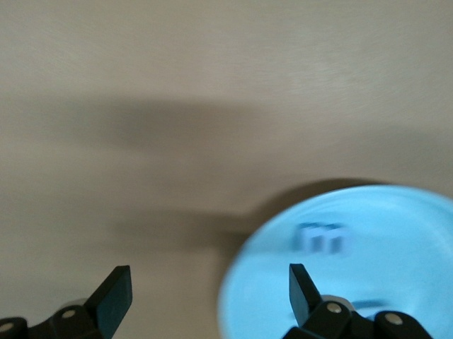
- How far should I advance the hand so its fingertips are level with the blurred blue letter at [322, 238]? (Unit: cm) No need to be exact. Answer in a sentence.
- The fingertips would come level with the blurred blue letter at [322, 238] after a forward move of 4 centimeters.
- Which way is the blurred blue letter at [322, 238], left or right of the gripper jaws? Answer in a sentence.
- To center on the blurred blue letter at [322, 238], the arm must translate right.
